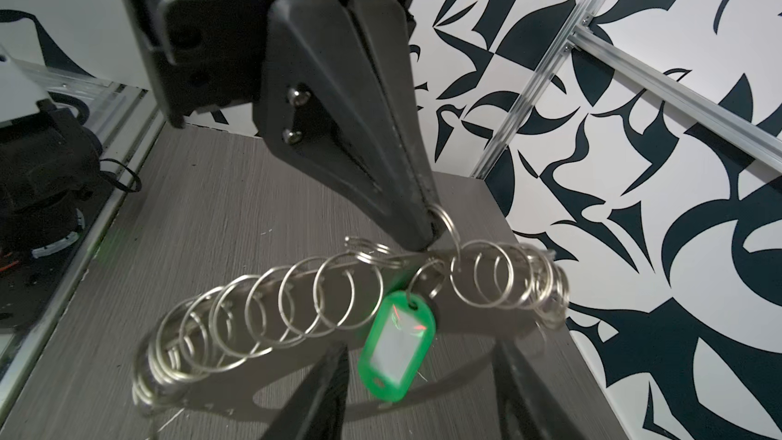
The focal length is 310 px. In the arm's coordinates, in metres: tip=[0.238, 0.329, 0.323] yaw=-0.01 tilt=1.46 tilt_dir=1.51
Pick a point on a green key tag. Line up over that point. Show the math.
Green key tag: pixel (383, 361)
Going straight down, the gripper lands at: (420, 354)
Error right in the picture ≈ -0.011 m
Error up in the picture ≈ -0.004 m
Picture right, in the arm's axes = (cos(yaw), sin(yaw)) = (cos(-0.01), sin(-0.01)) = (1.000, -0.010)
Picture up, in the arm's axes = (-sin(yaw), cos(yaw)) = (0.010, 1.000)
Move = error right × picture right + error up × picture up = -0.011 × (1.000, -0.010) + (-0.004) × (0.010, 1.000) = (-0.011, -0.004) m
Target = tip + move = (0.238, 0.329) + (-0.011, -0.004) = (0.227, 0.325) m
Distance to move = √((-0.011)² + (-0.004)²) = 0.012 m
Lined up before moving (within 0.02 m)? 0.012 < 0.02, so yes
